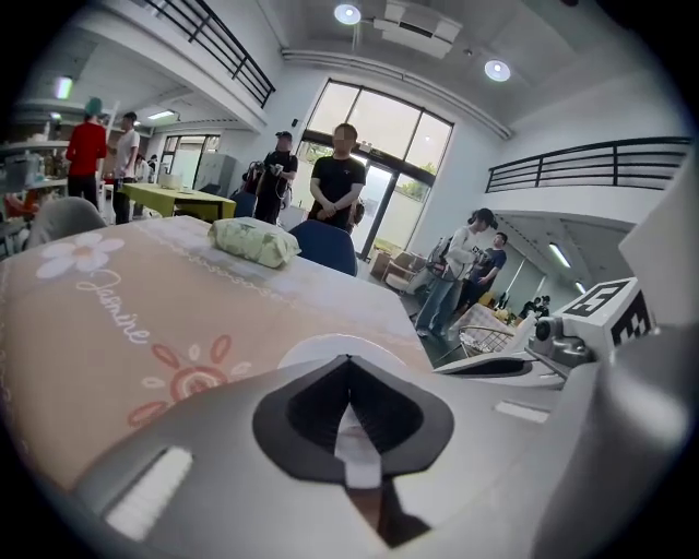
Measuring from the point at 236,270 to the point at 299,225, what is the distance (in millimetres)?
641

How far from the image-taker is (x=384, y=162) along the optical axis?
3.428m

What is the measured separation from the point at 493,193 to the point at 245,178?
5.738 m

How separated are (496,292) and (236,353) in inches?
223.95

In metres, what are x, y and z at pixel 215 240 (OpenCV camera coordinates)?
(-0.263, -0.072, 0.273)

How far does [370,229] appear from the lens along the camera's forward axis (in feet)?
13.031

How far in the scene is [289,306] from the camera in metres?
0.226

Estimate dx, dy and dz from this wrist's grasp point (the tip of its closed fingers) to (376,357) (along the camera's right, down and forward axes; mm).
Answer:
(25, 42, 73)

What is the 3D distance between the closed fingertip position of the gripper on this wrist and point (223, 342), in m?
0.130

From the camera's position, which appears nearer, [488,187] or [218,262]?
[218,262]

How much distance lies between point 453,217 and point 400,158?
190.2 centimetres

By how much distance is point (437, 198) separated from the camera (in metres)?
3.393

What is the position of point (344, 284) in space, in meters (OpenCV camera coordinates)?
(-0.009, 0.017, 0.370)

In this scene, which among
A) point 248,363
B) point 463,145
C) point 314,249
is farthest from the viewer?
point 463,145

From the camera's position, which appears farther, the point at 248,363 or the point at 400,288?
the point at 400,288

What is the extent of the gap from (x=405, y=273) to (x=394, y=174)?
7.926 ft

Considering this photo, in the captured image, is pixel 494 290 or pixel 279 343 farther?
pixel 494 290

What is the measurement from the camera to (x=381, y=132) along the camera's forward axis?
3189 millimetres

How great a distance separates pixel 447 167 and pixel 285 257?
14.896 ft

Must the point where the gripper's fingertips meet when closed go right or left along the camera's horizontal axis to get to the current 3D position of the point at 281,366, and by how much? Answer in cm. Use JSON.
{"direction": "left", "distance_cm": 6.6}

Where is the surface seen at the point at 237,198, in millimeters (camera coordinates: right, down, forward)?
(-1250, -890, 1556)

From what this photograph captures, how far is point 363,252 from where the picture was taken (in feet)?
13.476

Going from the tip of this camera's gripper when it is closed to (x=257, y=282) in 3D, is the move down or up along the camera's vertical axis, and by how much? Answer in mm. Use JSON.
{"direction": "up", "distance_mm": 45}

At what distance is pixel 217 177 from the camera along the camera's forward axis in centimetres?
284.7

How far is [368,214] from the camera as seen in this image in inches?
153.71

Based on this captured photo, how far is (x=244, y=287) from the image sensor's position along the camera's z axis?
21.9cm

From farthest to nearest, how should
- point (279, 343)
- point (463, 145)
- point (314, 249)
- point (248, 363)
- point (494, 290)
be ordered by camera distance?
point (494, 290)
point (463, 145)
point (314, 249)
point (279, 343)
point (248, 363)
